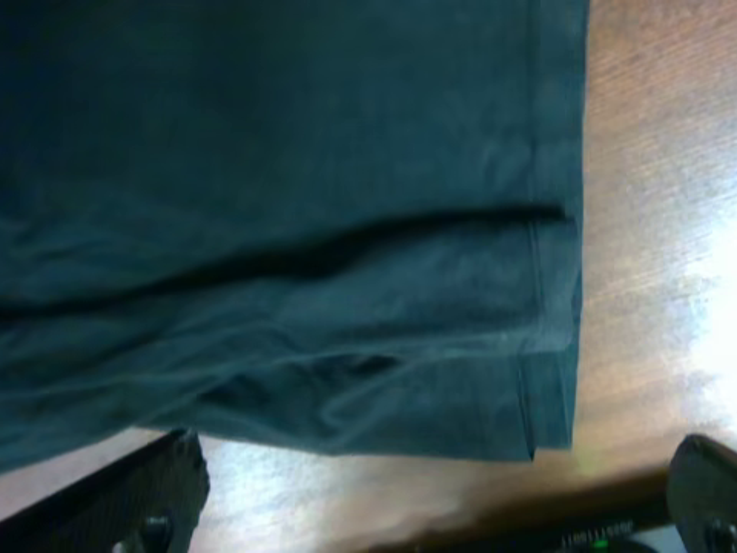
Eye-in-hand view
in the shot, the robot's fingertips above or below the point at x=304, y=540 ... Above.
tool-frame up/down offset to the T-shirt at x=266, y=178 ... 6 millimetres up.
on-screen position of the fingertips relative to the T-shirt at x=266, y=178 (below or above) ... Below.
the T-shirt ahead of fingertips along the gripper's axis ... 197 millimetres.
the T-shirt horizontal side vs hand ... Left.
